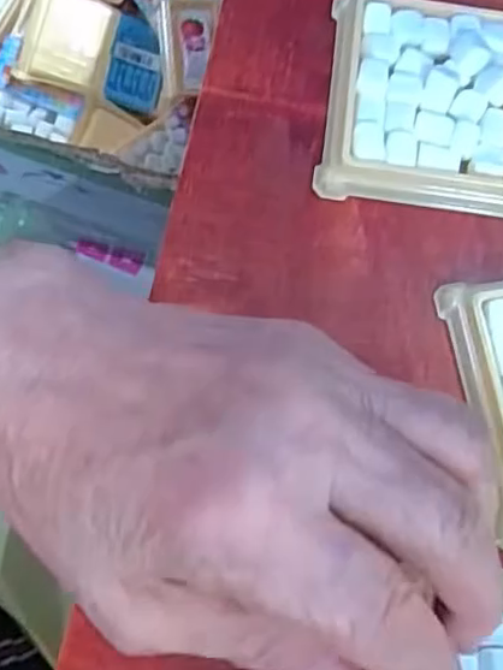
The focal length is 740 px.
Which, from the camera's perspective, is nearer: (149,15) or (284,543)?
(284,543)

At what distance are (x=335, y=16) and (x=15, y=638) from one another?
11.44 inches

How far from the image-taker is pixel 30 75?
522mm

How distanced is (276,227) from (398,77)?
0.219ft

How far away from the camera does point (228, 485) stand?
142mm

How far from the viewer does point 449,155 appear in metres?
0.239

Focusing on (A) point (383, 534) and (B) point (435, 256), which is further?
(B) point (435, 256)

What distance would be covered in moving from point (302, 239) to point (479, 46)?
9.2cm

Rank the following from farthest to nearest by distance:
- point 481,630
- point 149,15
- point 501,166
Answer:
point 149,15, point 501,166, point 481,630

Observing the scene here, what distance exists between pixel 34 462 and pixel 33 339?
2.9 cm

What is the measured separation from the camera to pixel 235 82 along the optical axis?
0.254 meters

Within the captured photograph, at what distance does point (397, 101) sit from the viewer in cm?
24.2

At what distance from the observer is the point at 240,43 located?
25.9 cm

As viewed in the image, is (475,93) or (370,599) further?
(475,93)

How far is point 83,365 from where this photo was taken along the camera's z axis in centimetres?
17.1

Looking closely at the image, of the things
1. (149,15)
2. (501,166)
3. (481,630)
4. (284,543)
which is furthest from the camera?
(149,15)

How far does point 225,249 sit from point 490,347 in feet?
0.292

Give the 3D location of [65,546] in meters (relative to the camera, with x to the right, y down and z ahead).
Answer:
(-0.038, 0.044, 0.164)

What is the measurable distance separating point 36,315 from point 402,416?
90 mm

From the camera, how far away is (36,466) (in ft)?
0.543

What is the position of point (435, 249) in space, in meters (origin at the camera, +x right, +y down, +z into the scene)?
(0.061, -0.028, 0.241)

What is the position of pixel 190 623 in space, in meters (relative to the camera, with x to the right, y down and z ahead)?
(-0.013, 0.063, 0.171)

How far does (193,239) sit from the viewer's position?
0.240 metres
